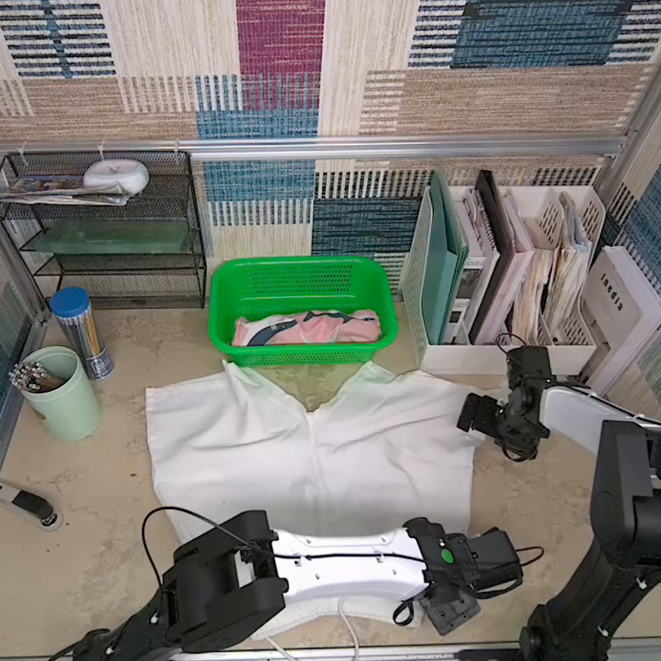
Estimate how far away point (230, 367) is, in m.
1.047
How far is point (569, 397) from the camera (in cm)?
66.9
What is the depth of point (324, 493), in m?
0.908
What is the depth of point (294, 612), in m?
0.799
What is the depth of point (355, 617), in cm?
80.7
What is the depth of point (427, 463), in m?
0.962
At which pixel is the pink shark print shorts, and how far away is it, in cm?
(318, 325), 106.8 cm
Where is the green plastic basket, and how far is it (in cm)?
(314, 309), 110.2 cm
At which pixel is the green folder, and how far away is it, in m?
(444, 264), 0.884 m
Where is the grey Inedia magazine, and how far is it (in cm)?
(621, 310), 95.6 cm
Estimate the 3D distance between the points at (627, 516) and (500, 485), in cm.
45.6
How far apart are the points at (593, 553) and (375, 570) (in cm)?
24.5
